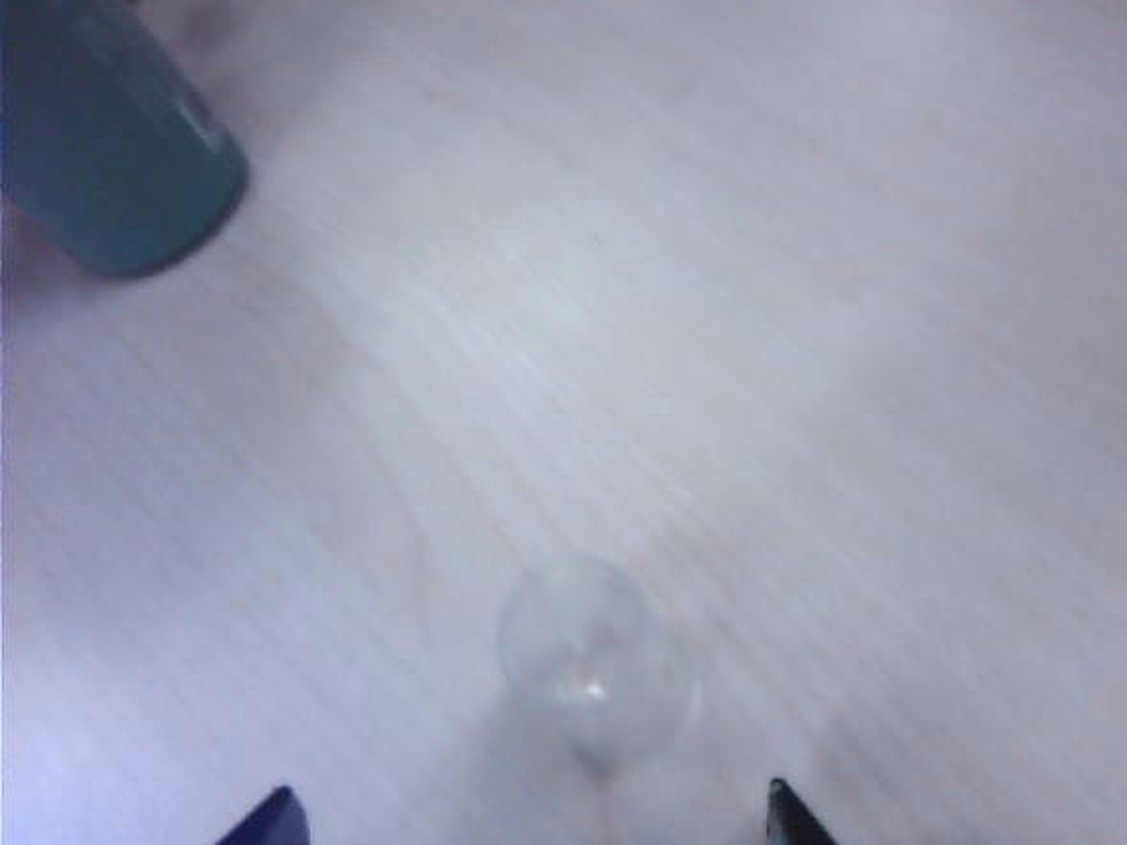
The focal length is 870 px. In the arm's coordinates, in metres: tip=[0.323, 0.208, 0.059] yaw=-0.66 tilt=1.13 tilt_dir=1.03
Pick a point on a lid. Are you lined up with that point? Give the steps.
Lid: pixel (595, 658)
Going straight down, the gripper lands at: (611, 841)
Error right in the picture ≈ -0.003 m
Error up in the picture ≈ 0.025 m
Picture right, in the arm's axes = (cos(yaw), sin(yaw)) = (cos(-0.66), sin(-0.66)) = (0.790, -0.613)
Picture up, in the arm's axes = (-sin(yaw), cos(yaw)) = (0.613, 0.790)
Move = error right × picture right + error up × picture up = -0.003 × (0.790, -0.613) + 0.025 × (0.613, 0.790) = (0.013, 0.022) m
Target = tip + move = (0.323, 0.208) + (0.013, 0.022) = (0.336, 0.230) m
Distance to move = √(0.013² + 0.022²) = 0.026 m
Lined up (within 0.02 m)? 0.026 ≥ 0.02, so no
